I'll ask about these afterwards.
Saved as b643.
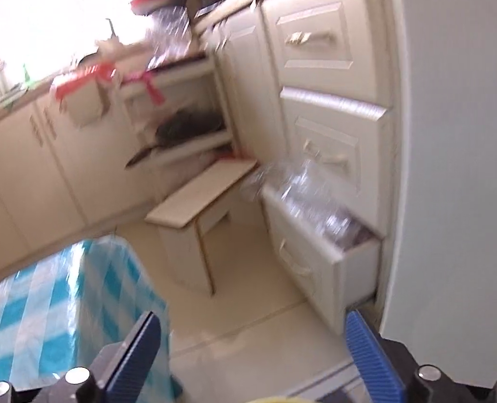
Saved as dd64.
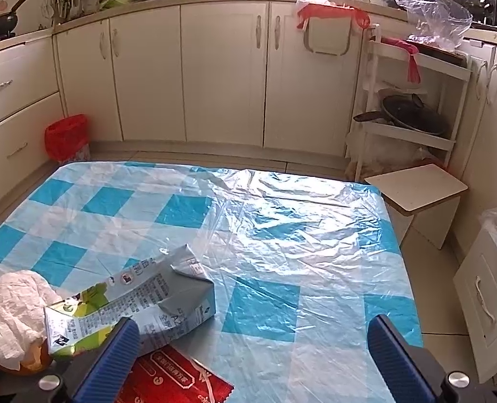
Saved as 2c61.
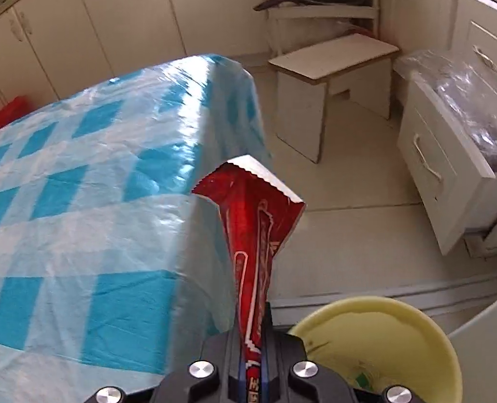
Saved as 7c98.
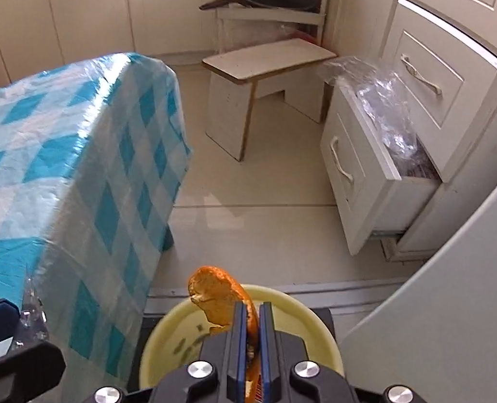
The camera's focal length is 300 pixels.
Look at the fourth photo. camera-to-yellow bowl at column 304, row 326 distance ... 0.322 m
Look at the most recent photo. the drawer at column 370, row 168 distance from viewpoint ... 0.472 m
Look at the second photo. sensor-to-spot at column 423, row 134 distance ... 0.905 m
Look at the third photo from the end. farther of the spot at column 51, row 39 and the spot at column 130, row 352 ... The spot at column 51, row 39
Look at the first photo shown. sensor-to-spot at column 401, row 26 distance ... 0.145 m
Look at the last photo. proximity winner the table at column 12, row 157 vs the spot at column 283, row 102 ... The table at column 12, row 157
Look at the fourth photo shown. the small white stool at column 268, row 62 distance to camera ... 0.723 m
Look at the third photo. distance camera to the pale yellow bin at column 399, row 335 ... 0.302 m
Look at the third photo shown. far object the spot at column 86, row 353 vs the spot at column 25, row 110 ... The spot at column 25, row 110
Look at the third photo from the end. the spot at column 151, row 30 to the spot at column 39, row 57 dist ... 0.628 m
